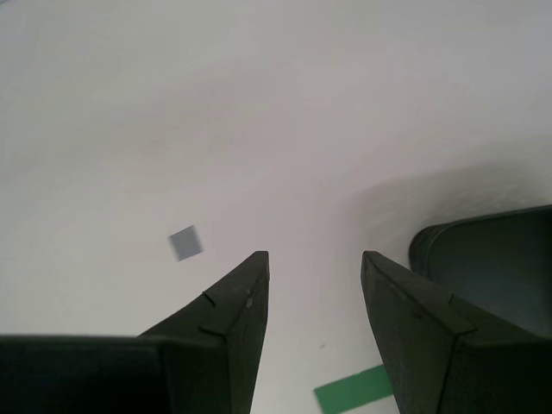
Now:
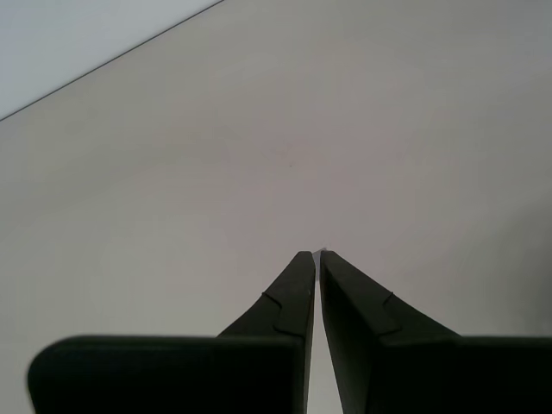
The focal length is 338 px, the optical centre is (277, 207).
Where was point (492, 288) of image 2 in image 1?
[345, 254]
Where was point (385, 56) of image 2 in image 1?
[256, 21]
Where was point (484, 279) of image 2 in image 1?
[338, 245]
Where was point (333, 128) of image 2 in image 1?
[202, 97]
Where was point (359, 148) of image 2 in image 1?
[227, 117]
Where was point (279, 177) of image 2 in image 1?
[147, 147]
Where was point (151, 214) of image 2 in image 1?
[13, 189]
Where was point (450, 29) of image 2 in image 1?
out of view
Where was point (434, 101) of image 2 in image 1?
[299, 69]
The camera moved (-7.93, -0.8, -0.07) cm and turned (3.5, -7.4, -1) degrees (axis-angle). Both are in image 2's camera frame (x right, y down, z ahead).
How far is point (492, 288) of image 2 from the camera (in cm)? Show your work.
Same point in image 1: (345, 254)
Lens distortion: small
Corrected for the turn = (345, 254) rotated by (-3.5, 7.4, 1) degrees = (392, 279)
Shift in x = 392 - 492 = -100 px
Pixels from centre = 392 - 277 = 115 px
Depth = (focal length * move right - pixels from centre * move ahead) / shift = (338 * (-7.93) - 115 * (-0.07)) / (-100) = (-2680.34 - (-8.05)) / (-100) = -2672.29 / (-100) = 26.7 cm
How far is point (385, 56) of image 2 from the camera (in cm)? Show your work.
Same point in image 1: (256, 21)
Lens distortion: small
Corrected for the turn = (256, 21) rotated by (-3.5, 7.4, 1) degrees = (303, 47)
Shift in x = 303 - 385 = -82 px
Pixels from centre = 303 - 277 = 26 px
Depth = (focal length * move right - pixels from centre * move ahead) / shift = (338 * (-7.93) - 26 * (-0.07)) / (-82) = (-2680.34 - (-1.82)) / (-82) = -2678.52 / (-82) = 32.7 cm
